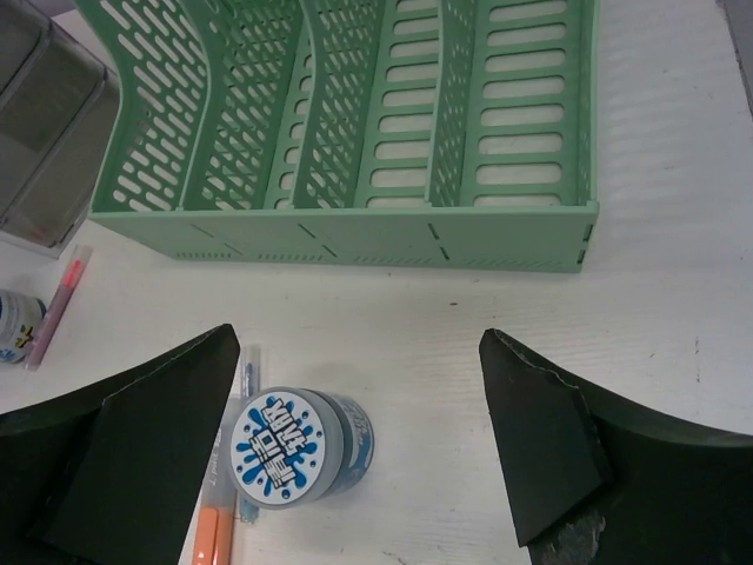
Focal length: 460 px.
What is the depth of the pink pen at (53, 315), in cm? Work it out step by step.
Actual size ≈ 12.0 cm
Endpoints: (30, 368), (85, 246)
Size in pixels = √((85 − 30)² + (368 − 246)²) = 134 px
Depth = focal length × actual size / size in pixels = 460 × 12.0 / 134 = 41.2 cm
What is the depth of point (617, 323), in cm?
27.7
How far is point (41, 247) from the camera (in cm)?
43.1
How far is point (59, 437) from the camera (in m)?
0.066
